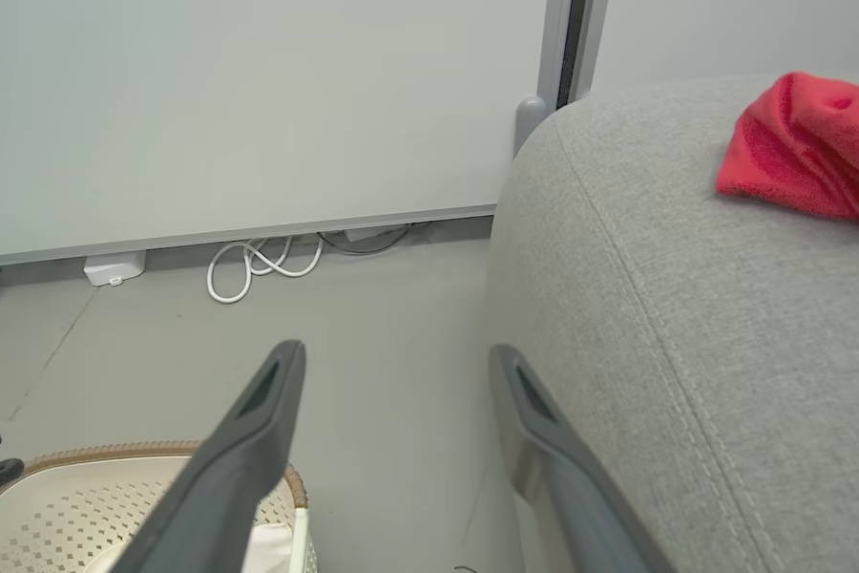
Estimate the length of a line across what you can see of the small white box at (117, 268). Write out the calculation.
Actual size ≈ 9.9 cm
Endpoints: (84, 271), (144, 266)
Apparent size = sqrt((144 - 84)^2 + (271 - 266)^2) = 60 px
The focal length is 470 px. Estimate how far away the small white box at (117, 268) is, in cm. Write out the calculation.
Distance = focal length * actual size / apparent size = 470 * 9.9 / 60 = 77.5 cm
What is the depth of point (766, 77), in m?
0.340
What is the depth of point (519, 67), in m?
0.597
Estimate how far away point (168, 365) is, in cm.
67.1
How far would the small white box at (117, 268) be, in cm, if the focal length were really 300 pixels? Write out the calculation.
Distance = focal length * actual size / apparent size = 300 * 9.9 / 60 = 49.5 cm
